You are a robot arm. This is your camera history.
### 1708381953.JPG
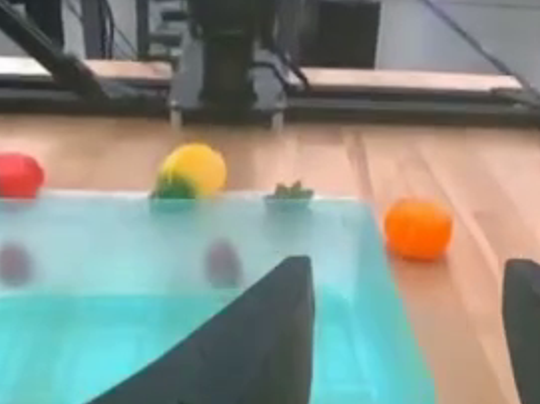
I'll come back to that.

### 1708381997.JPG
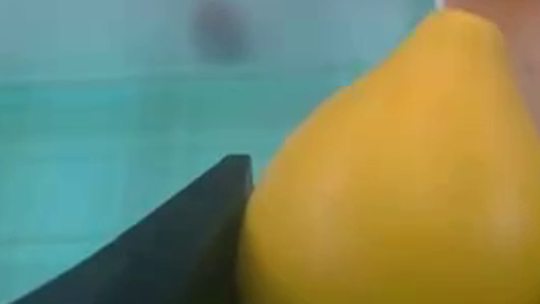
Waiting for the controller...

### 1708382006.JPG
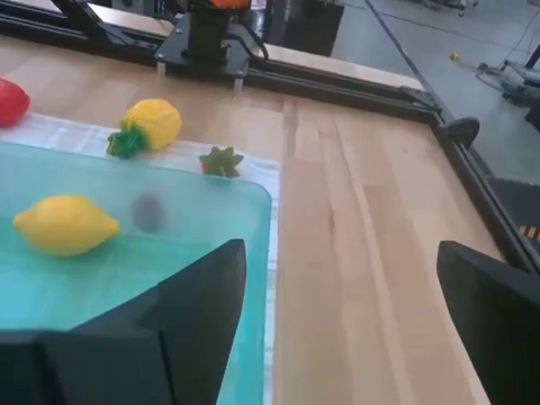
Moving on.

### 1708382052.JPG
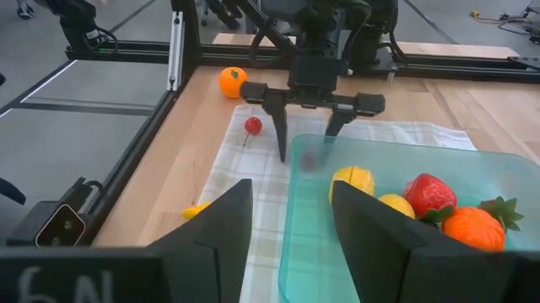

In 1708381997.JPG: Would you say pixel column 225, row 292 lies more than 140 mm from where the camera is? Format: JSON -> {"answer": false}
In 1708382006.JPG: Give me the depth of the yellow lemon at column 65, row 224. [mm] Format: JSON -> {"answer_mm": 256}
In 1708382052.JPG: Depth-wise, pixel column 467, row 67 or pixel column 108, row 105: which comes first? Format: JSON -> {"answer": "pixel column 467, row 67"}
